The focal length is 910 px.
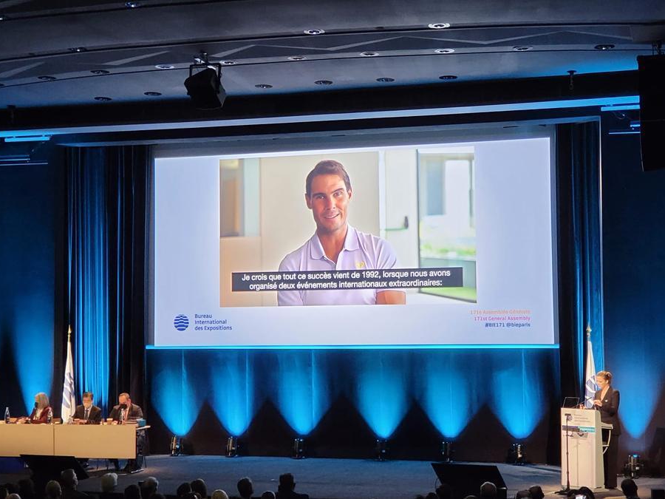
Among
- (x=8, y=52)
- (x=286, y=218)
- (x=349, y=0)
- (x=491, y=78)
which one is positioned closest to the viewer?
(x=349, y=0)

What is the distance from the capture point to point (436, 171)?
1056 centimetres

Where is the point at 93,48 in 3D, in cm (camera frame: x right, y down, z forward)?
(-206, -174, 788)

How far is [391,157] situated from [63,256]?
4466 mm

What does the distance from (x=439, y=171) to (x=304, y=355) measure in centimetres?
276

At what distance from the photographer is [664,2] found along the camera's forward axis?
6.62 m

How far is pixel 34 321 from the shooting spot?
11735mm

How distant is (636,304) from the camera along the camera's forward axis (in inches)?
387

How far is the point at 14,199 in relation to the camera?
39.2ft

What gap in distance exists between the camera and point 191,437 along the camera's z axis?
11.4m

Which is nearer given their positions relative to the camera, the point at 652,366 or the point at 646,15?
the point at 646,15

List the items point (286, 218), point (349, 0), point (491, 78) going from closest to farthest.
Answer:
point (349, 0) → point (491, 78) → point (286, 218)

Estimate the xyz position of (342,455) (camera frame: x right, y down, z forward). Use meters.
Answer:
(0.12, 2.46, 10.87)

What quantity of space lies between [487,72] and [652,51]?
174 centimetres

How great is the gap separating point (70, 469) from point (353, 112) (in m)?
4.60

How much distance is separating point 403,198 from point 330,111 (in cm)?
149

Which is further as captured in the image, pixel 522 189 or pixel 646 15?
pixel 522 189

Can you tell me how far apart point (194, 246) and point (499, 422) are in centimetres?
426

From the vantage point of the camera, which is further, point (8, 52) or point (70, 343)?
point (70, 343)

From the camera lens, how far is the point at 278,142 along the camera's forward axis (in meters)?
11.1

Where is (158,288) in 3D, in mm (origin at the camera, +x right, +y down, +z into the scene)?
(-2179, 490, 11410)

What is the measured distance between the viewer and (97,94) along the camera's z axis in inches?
391

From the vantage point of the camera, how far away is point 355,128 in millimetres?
10685
